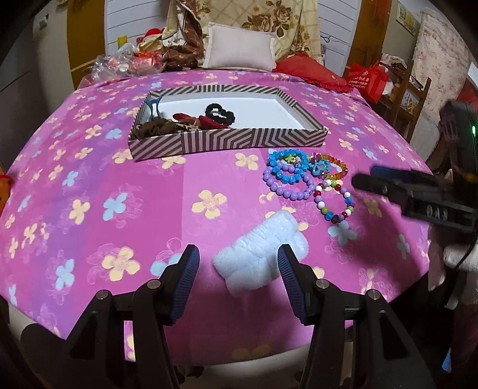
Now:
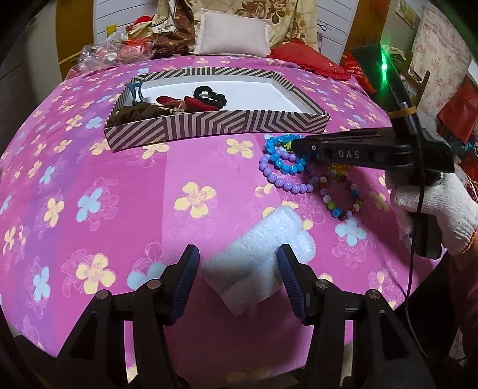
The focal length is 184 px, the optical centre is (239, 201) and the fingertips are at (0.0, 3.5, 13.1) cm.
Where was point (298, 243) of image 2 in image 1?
[295, 243]
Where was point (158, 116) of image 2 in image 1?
[176, 132]
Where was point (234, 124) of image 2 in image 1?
[242, 140]
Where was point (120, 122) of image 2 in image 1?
[144, 136]
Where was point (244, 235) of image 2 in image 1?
[247, 233]
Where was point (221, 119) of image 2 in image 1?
[231, 136]
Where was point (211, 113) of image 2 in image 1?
[222, 131]
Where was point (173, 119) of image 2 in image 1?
[189, 136]
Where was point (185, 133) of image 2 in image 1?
[200, 148]
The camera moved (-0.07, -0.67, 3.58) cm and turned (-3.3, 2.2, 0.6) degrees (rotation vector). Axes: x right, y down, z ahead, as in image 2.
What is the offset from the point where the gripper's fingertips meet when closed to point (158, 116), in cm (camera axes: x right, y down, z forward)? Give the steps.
Same point in image 1: (176, 132)
Lens distortion: too large to triangulate
Depth by eye ≈ 21.3 cm
Right of the camera ≈ -10.9 cm
Down from the camera ≈ -11.5 cm
Offset = (right, down, depth) - fingertips = (-10.9, -11.5, 21.3) - (0.0, 3.5, 13.1) = (-10.9, -15.0, 8.2) cm
Between the fingers? no
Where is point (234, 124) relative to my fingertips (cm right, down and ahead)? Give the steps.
Same point in image 1: (242, 140)
Lens distortion: small
With the camera's turn undone = (242, 140) rotated by (3.3, -2.2, -0.6) degrees = (234, 128)
Shift in y = 128 - 124 = 4 px, too small to triangulate
Depth by eye ≈ 22.3 cm
Right of the camera ≈ -0.6 cm
Down from the camera ≈ -9.8 cm
Offset = (right, down, depth) - fingertips = (-0.6, -9.8, 22.3) - (0.0, 3.5, 13.1) = (-0.6, -13.3, 9.2) cm
Between the fingers? no
